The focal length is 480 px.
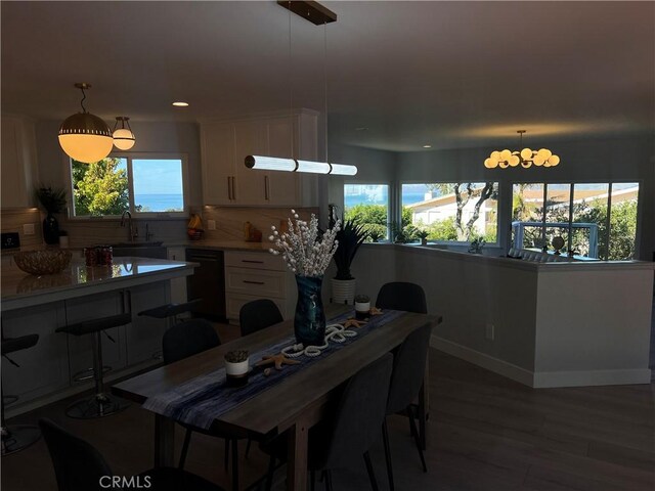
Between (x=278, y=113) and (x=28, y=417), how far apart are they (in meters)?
3.51

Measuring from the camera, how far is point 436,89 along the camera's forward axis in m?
4.03

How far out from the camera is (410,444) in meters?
2.87

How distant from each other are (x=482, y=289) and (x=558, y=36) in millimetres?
2106

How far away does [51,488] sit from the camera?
7.97 ft

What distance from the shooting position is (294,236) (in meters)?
2.24

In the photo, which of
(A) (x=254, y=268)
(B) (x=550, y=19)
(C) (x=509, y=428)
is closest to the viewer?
(B) (x=550, y=19)

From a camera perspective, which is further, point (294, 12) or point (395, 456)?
point (395, 456)

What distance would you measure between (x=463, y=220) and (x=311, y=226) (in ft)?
26.8

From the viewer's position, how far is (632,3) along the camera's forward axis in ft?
7.33

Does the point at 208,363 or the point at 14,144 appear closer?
the point at 208,363

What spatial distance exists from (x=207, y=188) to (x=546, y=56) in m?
4.01

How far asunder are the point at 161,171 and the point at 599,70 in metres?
4.73

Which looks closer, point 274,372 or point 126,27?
point 274,372

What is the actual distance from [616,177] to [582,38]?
6302 mm

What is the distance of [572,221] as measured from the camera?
848 centimetres

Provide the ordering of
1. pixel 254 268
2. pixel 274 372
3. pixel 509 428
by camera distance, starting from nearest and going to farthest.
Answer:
pixel 274 372, pixel 509 428, pixel 254 268

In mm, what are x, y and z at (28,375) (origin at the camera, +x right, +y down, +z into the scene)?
(-2004, 874, 3189)

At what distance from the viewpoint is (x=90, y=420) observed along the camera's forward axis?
3135 mm

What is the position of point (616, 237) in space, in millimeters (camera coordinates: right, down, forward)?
(4935, -131, 8133)

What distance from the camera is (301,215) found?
5.43m

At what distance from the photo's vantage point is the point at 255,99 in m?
4.43

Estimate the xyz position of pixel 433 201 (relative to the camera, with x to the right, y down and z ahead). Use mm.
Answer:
(2256, -948, 10148)
